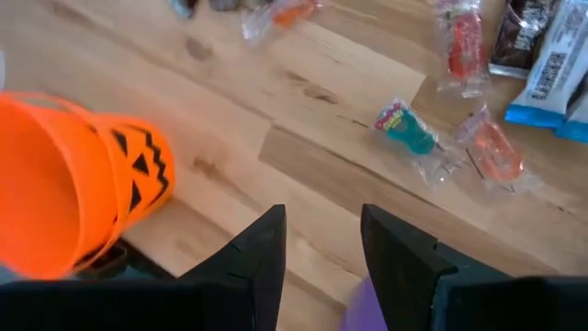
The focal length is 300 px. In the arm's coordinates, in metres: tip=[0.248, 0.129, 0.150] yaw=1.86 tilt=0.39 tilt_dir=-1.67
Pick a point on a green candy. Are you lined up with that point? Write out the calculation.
Green candy: at (409, 130)
Spot straight below the gripper: (380, 150)
Offset right in the image ~ 0.022 m
Offset up in the image ~ 0.019 m
Image right, in the arm's axes = (cos(yaw), sin(yaw)) = (cos(1.86), sin(1.86)) = (-0.285, 0.958)
Image up, in the arm's axes = (-sin(yaw), cos(yaw)) = (-0.958, -0.285)
Move = offset right * image right + offset up * image up = 0.022 * (-0.285, 0.958) + 0.019 * (-0.958, -0.285) = (-0.024, 0.016) m
Target = tip + move = (0.248, 0.129) + (-0.024, 0.016) = (0.224, 0.145) m
Distance to move = sqrt((-0.024)**2 + 0.016**2) = 0.029 m
Lined up (within 0.02 m)? 0.029 >= 0.02, so no
